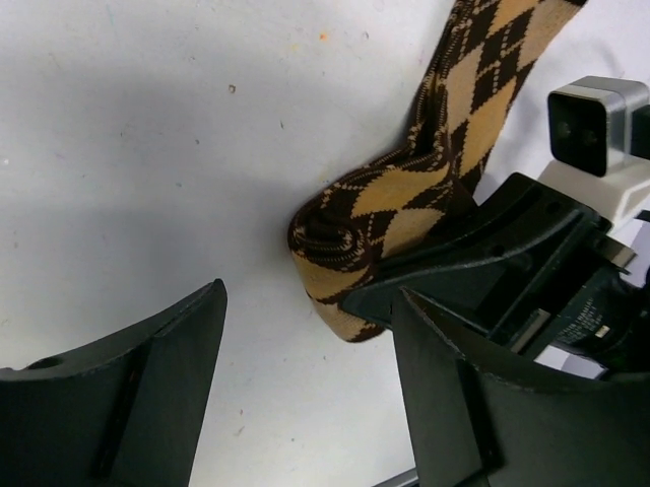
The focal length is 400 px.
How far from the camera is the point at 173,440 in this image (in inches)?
3.92

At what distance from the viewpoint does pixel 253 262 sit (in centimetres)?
18.1

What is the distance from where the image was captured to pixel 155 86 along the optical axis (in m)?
0.13

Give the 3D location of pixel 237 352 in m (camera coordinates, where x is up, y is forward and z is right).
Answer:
(-0.053, 0.198, -0.043)

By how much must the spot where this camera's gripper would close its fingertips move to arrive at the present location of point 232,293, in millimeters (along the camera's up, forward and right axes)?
(-4, 32, -36)

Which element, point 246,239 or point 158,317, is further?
point 246,239

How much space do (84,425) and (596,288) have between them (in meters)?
0.21

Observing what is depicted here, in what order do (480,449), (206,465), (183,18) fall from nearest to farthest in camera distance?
(480,449) < (183,18) < (206,465)

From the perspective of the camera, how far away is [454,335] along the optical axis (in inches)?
3.74

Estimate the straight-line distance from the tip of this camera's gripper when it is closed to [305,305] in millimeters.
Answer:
64

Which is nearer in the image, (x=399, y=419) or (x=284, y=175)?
(x=284, y=175)

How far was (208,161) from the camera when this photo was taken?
15.0 cm

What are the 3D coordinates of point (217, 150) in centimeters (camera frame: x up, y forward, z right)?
(3.6, 15.0, -4.0)

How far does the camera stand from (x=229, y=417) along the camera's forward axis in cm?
21.3

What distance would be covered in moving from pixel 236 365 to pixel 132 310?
0.212 feet

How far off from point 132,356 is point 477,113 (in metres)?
0.21

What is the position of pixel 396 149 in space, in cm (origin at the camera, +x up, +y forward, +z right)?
(4.8, 19.7, 3.6)

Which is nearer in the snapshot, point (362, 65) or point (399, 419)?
point (362, 65)

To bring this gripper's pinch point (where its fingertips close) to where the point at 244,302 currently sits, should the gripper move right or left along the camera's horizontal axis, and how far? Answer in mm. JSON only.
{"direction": "left", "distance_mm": 31}

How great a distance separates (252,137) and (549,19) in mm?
180

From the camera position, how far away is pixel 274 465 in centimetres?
25.6

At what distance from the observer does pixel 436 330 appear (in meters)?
0.10

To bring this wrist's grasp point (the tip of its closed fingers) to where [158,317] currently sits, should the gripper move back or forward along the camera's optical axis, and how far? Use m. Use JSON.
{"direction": "back", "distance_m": 0.043}

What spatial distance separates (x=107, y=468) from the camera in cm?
7.4

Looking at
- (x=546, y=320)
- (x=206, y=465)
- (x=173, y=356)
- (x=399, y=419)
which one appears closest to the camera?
(x=173, y=356)

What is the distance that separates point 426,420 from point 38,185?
13.2 centimetres

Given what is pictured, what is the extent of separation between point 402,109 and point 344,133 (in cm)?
3.6
